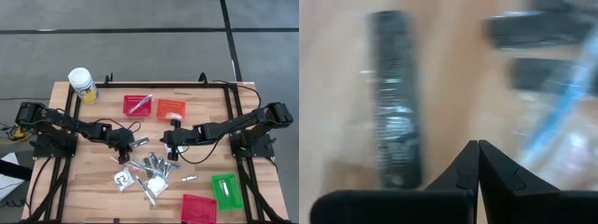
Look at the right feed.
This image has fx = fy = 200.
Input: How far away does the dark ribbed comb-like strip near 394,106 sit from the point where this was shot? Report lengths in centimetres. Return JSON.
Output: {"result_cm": 14.3}
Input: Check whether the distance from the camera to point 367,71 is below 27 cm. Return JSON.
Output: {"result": true}
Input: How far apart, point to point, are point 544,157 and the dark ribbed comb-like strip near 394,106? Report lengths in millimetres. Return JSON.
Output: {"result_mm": 123}
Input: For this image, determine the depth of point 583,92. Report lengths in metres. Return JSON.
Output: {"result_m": 0.174}
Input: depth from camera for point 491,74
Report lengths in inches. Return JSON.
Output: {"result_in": 6.3}
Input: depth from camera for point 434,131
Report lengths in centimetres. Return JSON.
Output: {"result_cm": 14.5}
